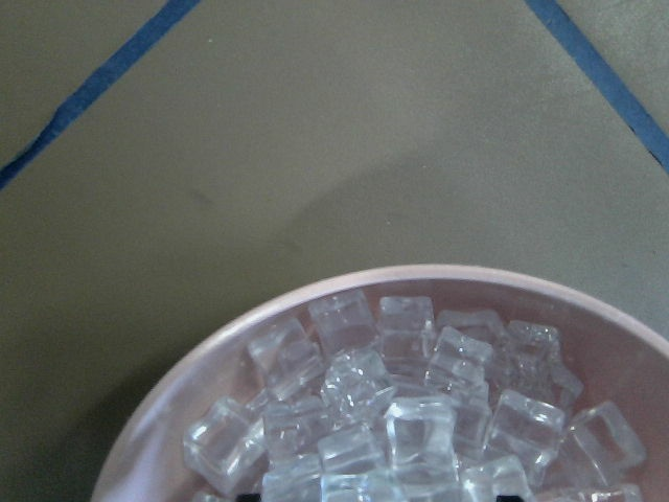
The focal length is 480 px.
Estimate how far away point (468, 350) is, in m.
0.178
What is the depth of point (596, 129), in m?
0.216
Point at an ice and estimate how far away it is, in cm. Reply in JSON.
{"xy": [289, 360], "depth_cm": 18.1}
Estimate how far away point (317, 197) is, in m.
0.223
